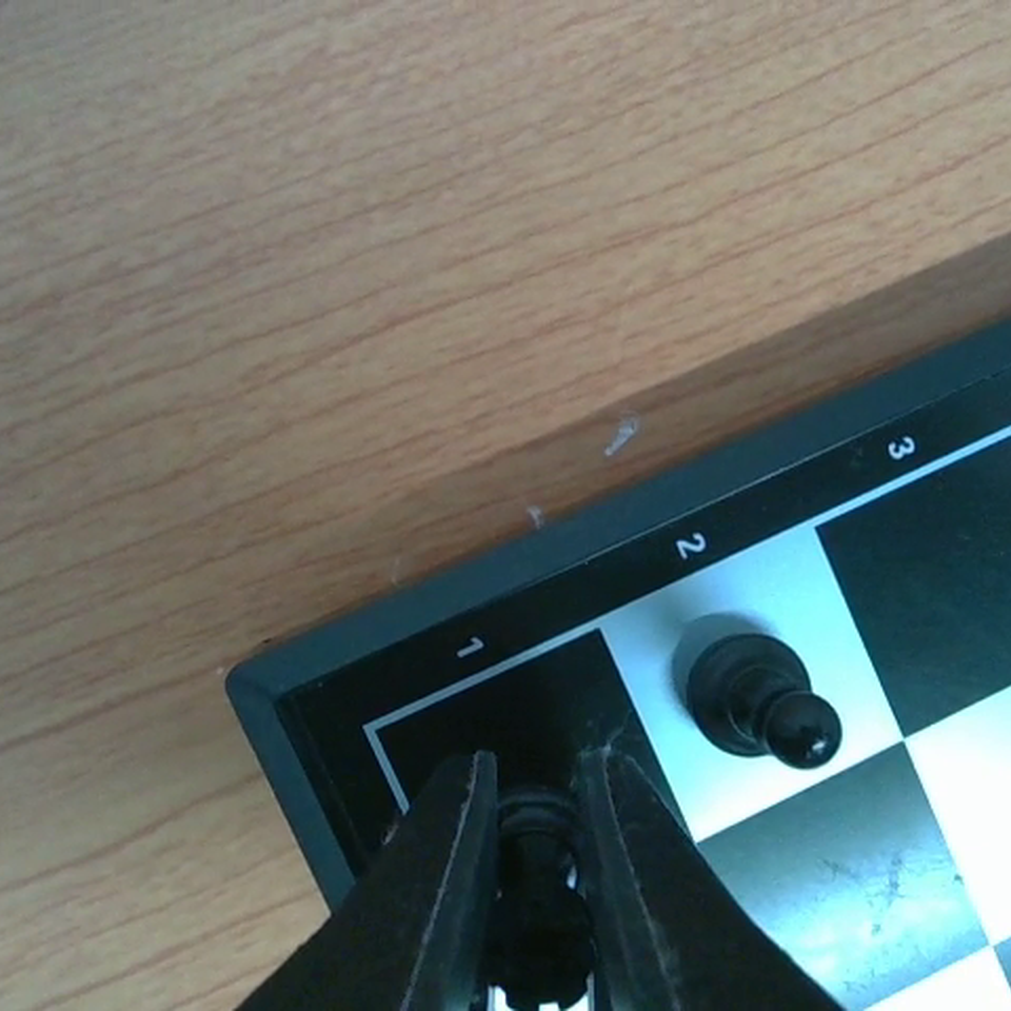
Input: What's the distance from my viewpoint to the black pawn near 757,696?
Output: 10 centimetres
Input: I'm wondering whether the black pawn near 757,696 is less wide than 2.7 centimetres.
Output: yes
